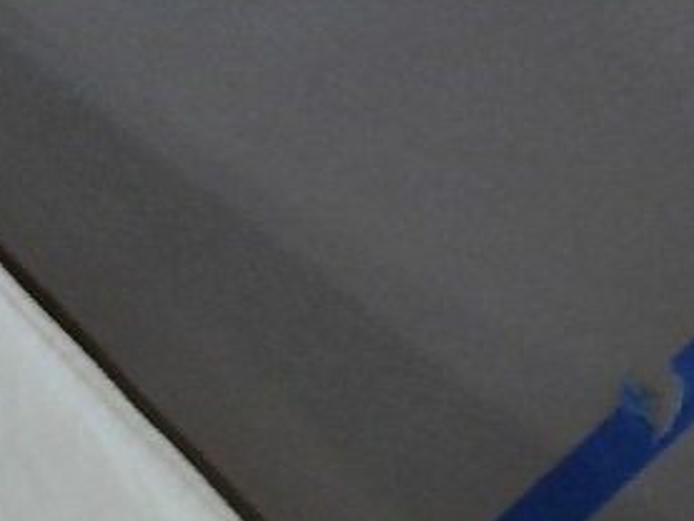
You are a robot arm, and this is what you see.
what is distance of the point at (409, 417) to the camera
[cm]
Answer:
Around 19.6 cm
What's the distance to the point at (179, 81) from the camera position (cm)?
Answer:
Around 21.0 cm
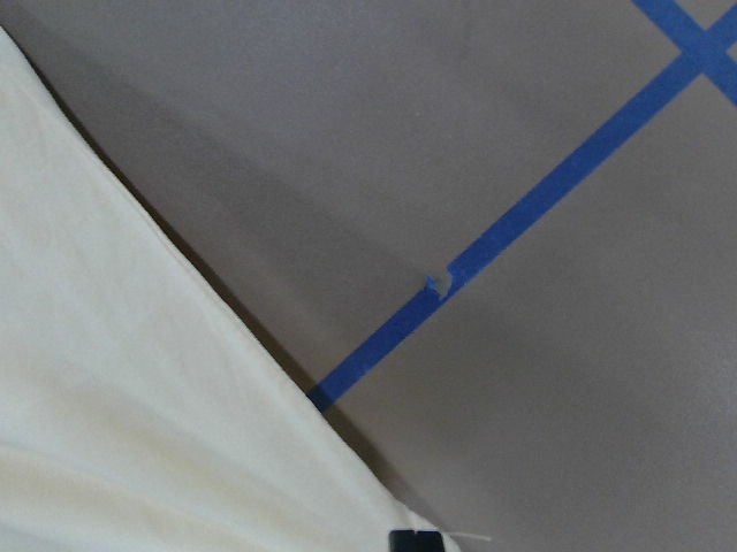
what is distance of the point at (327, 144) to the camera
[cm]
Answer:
Around 21.4 cm
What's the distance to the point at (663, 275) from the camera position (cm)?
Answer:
Around 19.7 cm
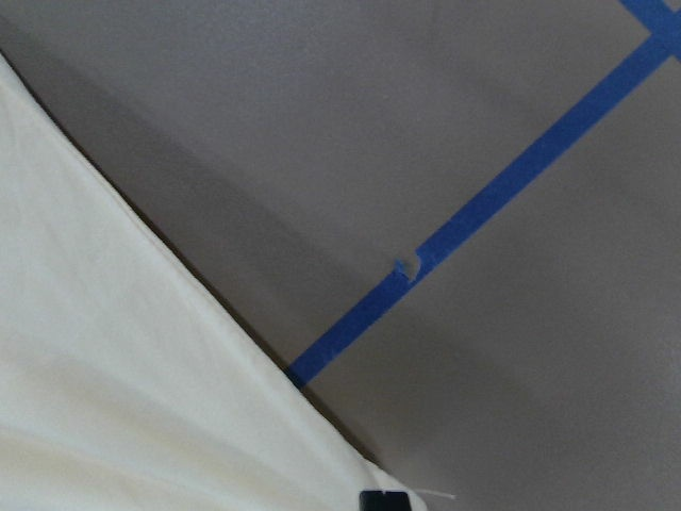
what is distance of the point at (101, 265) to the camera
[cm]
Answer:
Around 20.8 cm
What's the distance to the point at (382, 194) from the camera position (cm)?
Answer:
Around 19.3 cm
